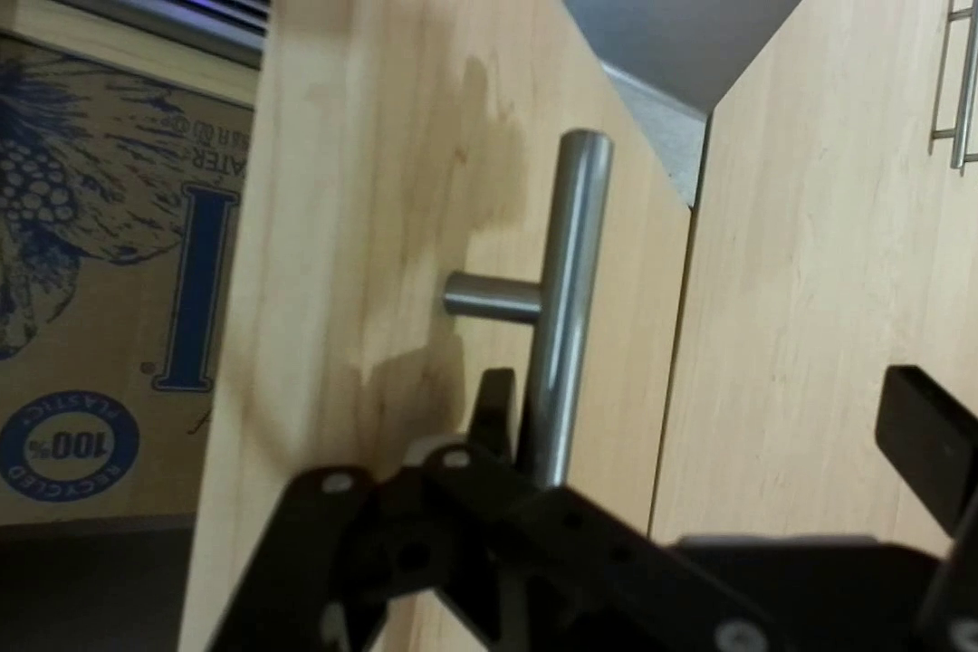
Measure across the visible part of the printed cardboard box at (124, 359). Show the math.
True size: about 17.7 cm
Edge pixels: (124, 71), (124, 518)
Apparent size = 518 - 71 = 447 px
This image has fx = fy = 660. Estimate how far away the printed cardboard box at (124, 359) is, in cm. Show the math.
Depth = focal length * true size / apparent size = 660 * 17.7 / 447 = 26.1 cm
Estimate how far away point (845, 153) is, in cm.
56.6
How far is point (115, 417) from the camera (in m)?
0.264
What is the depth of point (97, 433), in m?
0.261
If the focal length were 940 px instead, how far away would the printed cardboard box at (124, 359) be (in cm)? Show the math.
Depth = focal length * true size / apparent size = 940 * 17.7 / 447 = 37.2 cm
